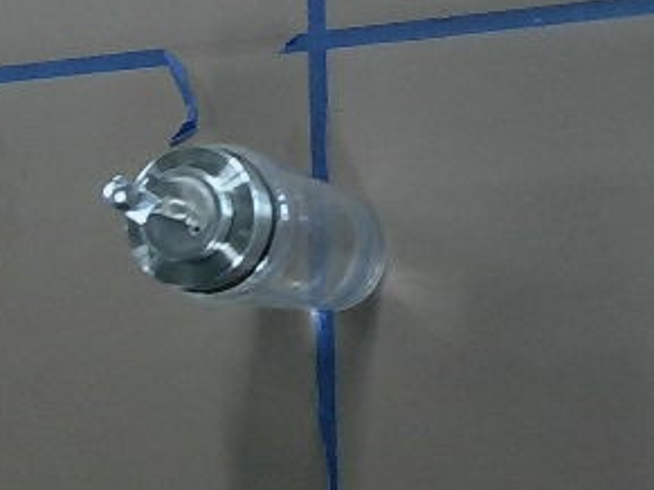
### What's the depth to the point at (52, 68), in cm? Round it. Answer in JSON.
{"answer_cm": 57}

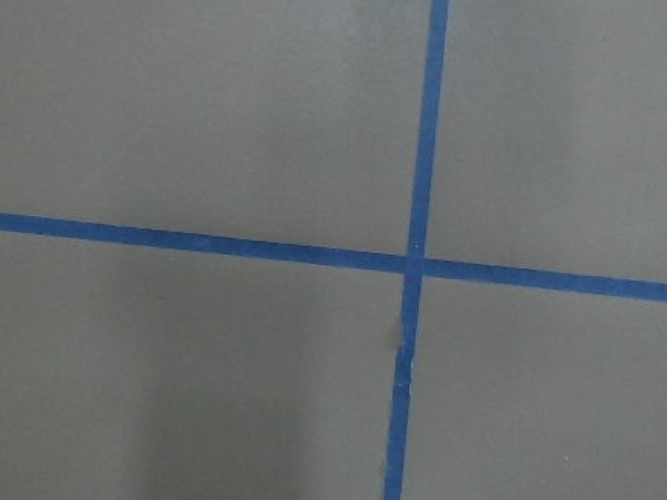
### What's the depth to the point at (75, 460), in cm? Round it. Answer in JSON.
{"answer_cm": 40}

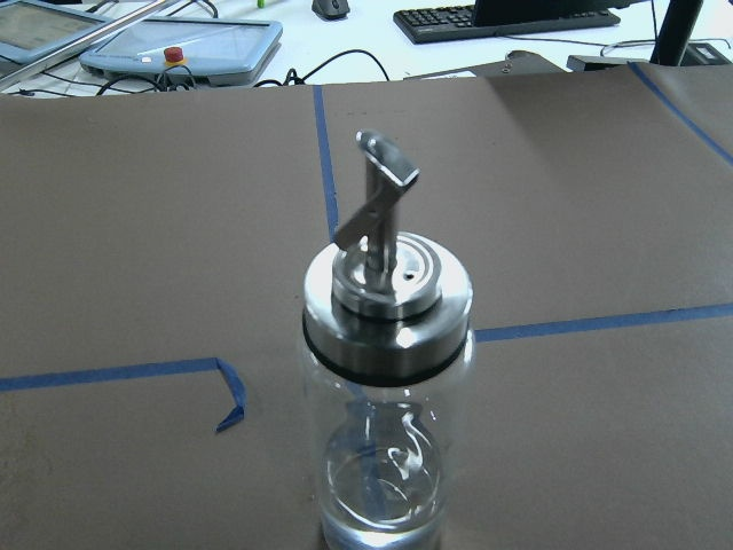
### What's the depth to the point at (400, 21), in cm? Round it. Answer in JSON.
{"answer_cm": 105}

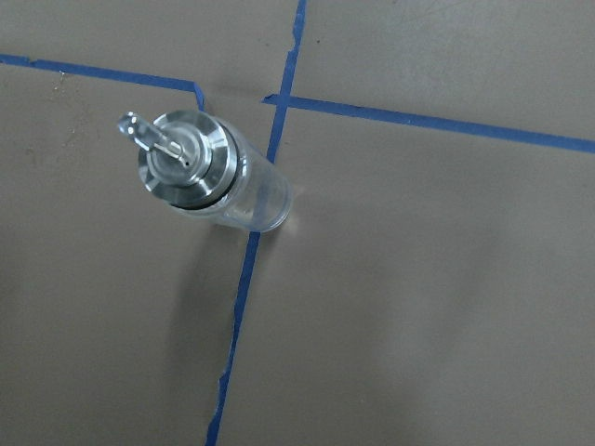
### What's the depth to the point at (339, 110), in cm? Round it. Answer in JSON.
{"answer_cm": 38}

